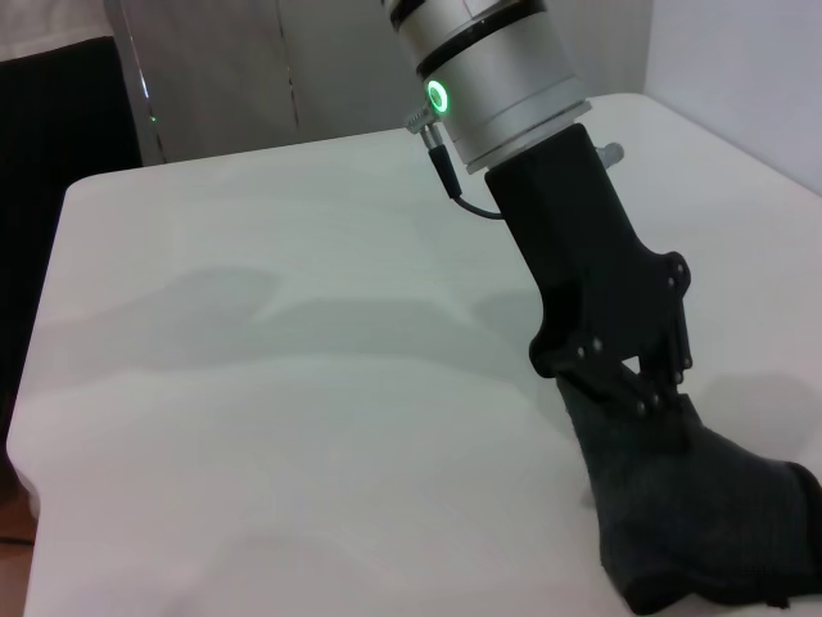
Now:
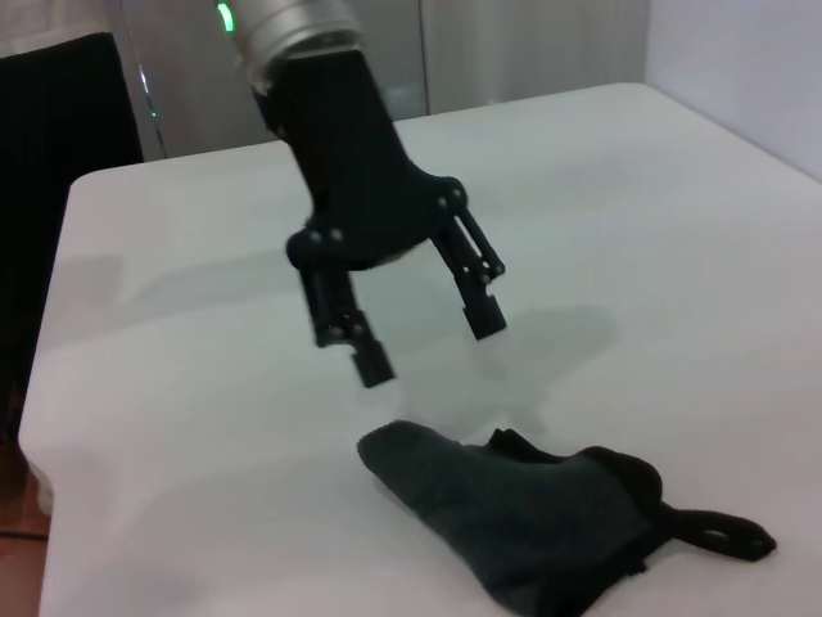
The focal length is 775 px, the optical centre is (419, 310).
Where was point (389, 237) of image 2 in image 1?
moved
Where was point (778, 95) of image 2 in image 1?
[779, 106]
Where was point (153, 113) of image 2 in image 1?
[152, 118]
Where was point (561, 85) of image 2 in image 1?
hidden
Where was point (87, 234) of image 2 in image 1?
[83, 239]
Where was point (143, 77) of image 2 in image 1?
[143, 83]
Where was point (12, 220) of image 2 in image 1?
[9, 224]
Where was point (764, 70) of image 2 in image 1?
[765, 80]
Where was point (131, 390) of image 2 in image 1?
[124, 397]
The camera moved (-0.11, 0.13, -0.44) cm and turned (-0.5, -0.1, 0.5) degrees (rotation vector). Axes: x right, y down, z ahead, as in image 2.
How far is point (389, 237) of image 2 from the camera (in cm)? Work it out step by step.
In image 1: it moved, so can't triangulate
Estimated depth ≈ 31.2 cm
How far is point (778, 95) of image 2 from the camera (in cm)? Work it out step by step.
In image 1: (779, 106)
Lens distortion: small
With the camera's turn undone = (779, 106) rotated by (0.5, 0.1, -0.5) degrees = (780, 95)
Parallax in x = 780 − 778 = 2 px, too small to triangulate
Estimated depth ≈ 64.1 cm
